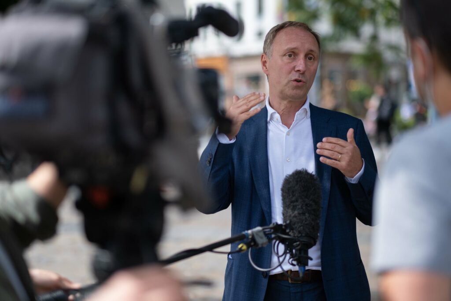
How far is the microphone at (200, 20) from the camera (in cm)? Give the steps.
Edge pixels: (166, 32), (239, 22)
True size parallel to the image plane ≈ 14.2 cm
Apparent size = sqrt((239 - 166)^2 + (32 - 22)^2) = 74 px
Focal length ≈ 1050 px
Depth = focal length * true size / apparent size = 1050 * 14.2 / 74 = 201.5 cm
